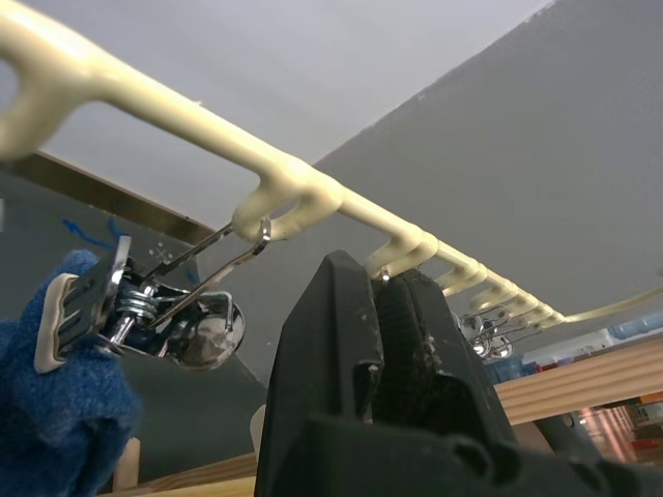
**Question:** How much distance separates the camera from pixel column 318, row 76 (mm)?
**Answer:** about 785 mm

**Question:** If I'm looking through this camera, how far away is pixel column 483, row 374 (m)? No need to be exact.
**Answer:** about 0.07 m

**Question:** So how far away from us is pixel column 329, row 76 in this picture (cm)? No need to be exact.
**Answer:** about 79 cm

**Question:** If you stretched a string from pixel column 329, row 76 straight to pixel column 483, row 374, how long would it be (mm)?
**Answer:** about 809 mm

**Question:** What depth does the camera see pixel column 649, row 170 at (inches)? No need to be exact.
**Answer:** about 23 in

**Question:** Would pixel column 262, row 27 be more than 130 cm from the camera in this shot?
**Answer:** no

